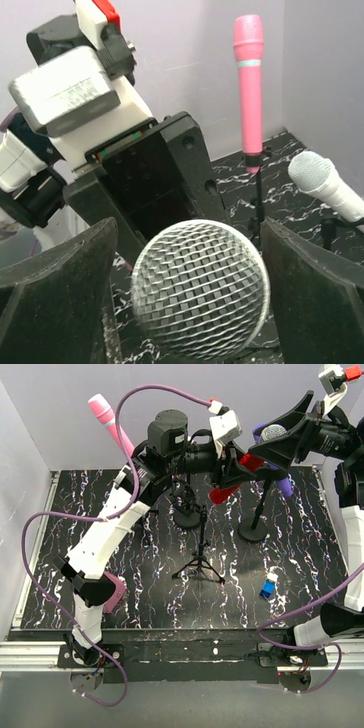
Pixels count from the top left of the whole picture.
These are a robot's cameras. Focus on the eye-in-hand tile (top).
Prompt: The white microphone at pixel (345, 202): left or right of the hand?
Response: right

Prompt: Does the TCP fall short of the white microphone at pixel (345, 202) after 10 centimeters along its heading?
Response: yes

